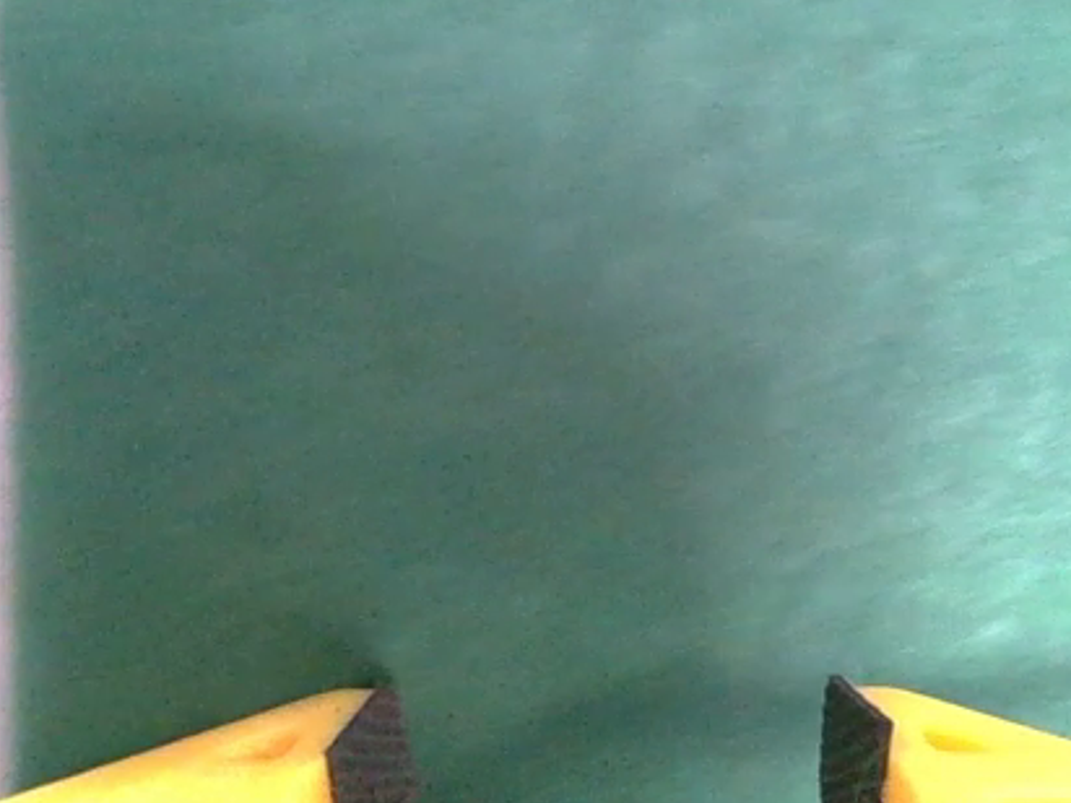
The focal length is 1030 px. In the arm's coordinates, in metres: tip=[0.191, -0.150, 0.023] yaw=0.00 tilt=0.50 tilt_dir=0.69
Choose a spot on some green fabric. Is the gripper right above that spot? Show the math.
Green fabric: at (677, 229)
Going straight down, the gripper lands at: (578, 708)
Offset right in the image ≈ 0.012 m
Offset up in the image ≈ 0.046 m
Image right, in the arm's axes = (cos(yaw), sin(yaw)) = (cos(0.00), sin(0.00)) = (1.000, 0.000)
Image up, in the arm's axes = (-sin(yaw), cos(yaw)) = (0.000, 1.000)
Move = offset right × image right + offset up × image up = 0.012 × (1.000, 0.000) + 0.046 × (0.000, 1.000) = (0.012, 0.046) m
Goal = tip + move = (0.191, -0.150) + (0.012, 0.046) = (0.203, -0.104) m
Length of the move = √(0.012² + 0.046²) = 0.048 m
Lined up (within 0.02 m)? 0.048 ≥ 0.02, so no
